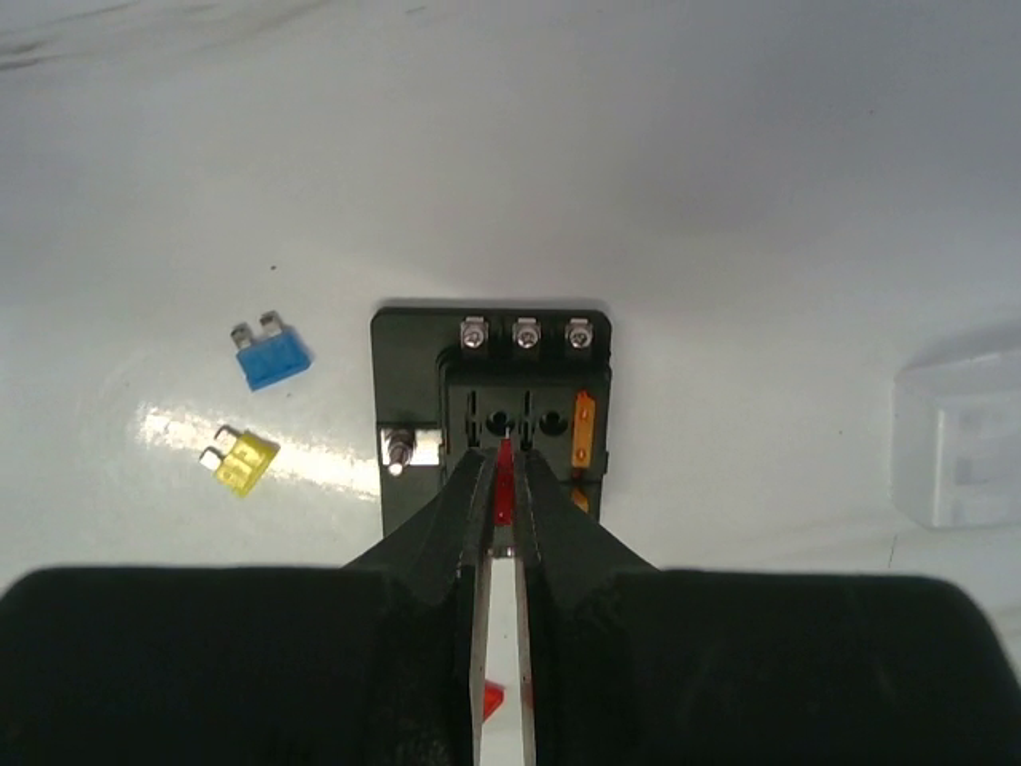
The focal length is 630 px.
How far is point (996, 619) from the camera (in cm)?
23.5
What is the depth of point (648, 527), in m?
0.214
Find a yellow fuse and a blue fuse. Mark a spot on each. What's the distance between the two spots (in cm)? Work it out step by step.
Yellow fuse: pixel (240, 458), depth ≈ 19.8 cm
Blue fuse: pixel (272, 358), depth ≈ 18.6 cm
Gap across the image ≈ 3.5 cm
Depth gap = 19.8 - 18.6 = 1.2 cm
Total distance = √(gap across the image² + depth gap²) = √(3.5² + 1.2²) = 3.7 cm
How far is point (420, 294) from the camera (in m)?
0.182
